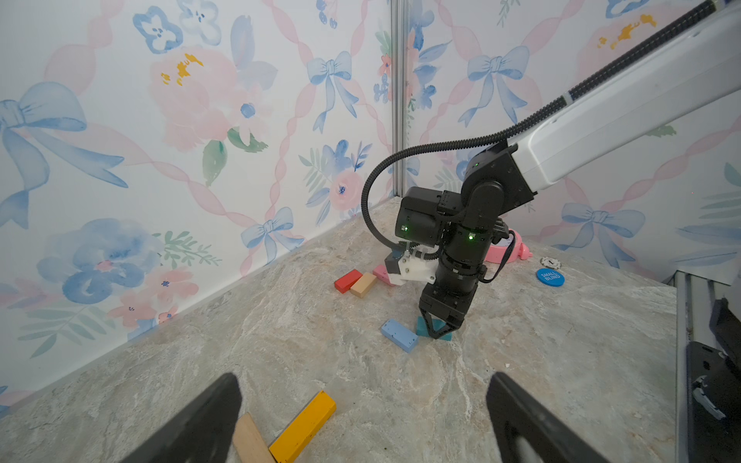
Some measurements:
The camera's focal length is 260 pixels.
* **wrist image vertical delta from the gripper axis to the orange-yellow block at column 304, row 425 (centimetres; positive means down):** 27.5
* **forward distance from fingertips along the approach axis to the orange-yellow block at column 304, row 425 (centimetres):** 13.7
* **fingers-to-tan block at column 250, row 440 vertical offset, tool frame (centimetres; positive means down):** 28.1
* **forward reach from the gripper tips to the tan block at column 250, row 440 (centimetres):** 12.3
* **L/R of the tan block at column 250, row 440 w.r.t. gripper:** left
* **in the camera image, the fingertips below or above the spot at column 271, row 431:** above
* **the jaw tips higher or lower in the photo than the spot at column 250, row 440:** higher
